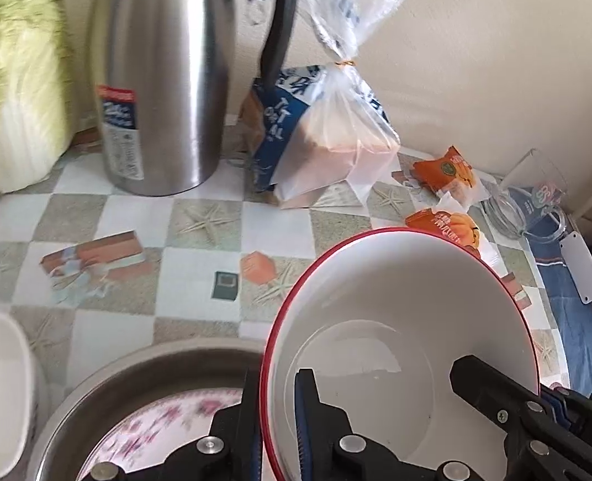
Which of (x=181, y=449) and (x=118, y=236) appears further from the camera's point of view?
(x=118, y=236)

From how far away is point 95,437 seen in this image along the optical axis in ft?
0.442

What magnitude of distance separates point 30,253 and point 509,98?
0.600 meters

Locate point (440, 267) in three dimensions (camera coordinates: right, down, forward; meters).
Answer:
(0.062, 0.010, 0.135)

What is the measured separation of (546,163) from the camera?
37.2 centimetres

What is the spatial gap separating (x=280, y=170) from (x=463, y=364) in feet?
0.656

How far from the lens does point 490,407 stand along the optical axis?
0.108 metres

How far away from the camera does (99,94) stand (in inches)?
8.52

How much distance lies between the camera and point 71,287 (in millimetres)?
227

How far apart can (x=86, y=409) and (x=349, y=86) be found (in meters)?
0.286

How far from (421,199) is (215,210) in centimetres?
24.7

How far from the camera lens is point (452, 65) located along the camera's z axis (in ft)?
1.169

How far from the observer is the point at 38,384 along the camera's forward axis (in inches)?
5.80

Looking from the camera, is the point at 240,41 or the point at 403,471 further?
the point at 240,41

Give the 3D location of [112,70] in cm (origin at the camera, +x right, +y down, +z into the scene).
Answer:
(-13.0, -13.2, 20.1)

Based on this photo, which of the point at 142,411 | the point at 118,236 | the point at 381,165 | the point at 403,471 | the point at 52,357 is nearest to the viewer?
the point at 403,471

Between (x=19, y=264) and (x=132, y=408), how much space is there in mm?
185

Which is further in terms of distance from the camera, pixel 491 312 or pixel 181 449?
pixel 491 312

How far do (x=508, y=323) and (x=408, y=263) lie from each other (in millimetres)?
52

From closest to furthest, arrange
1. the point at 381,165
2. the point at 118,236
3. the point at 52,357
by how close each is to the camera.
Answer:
the point at 52,357, the point at 118,236, the point at 381,165

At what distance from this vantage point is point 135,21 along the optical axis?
0.592 feet

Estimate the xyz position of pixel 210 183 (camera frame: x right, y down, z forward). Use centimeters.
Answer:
(-8.4, -5.9, 32.7)

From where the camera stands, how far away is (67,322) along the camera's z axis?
21.1cm
